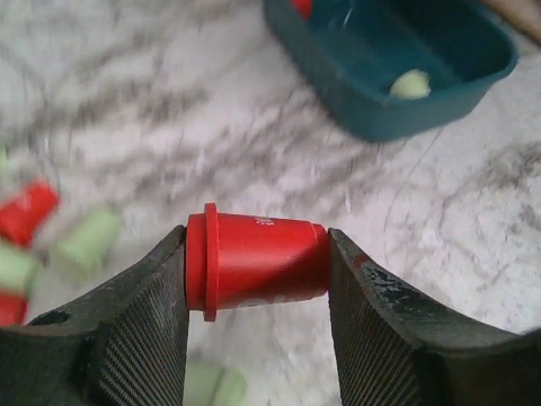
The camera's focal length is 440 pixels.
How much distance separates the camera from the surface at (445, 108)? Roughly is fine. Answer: 34 cm.
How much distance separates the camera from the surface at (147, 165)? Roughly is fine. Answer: 35 cm.
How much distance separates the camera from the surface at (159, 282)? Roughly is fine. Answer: 10 cm.
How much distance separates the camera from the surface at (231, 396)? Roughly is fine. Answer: 23 cm.
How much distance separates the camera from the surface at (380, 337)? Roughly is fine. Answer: 7 cm.
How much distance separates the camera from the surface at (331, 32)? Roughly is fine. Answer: 45 cm.
